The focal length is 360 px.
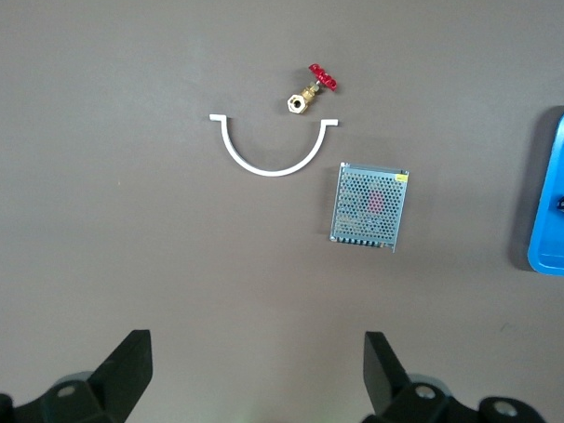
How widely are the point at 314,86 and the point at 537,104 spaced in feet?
1.129

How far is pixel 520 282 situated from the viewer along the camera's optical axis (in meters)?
0.603

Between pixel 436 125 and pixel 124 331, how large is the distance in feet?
2.127

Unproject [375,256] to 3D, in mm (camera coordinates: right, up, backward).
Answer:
(158, -75, -608)

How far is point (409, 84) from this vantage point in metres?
0.554

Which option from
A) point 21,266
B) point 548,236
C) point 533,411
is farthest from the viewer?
point 21,266

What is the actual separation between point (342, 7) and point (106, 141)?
43.0cm

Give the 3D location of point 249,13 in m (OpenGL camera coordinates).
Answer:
(-0.049, 0.301, -0.547)

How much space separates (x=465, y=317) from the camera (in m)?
0.620

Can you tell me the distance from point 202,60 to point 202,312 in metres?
0.426

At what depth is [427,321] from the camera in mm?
625

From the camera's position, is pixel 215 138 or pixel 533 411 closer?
pixel 533 411

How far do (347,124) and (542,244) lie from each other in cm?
37.6

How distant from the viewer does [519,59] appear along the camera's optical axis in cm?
53.9

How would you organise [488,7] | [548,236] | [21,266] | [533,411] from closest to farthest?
1. [533,411]
2. [488,7]
3. [548,236]
4. [21,266]

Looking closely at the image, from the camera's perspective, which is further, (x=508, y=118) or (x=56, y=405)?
(x=508, y=118)

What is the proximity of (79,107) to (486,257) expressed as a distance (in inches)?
28.19

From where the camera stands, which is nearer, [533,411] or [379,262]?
[533,411]

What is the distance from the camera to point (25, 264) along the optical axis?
642 mm

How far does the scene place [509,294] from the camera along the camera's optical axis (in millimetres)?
608

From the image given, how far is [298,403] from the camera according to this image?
66.8 centimetres

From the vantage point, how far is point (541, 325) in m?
0.616

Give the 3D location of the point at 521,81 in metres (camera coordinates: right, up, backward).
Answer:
(0.363, 0.197, -0.545)
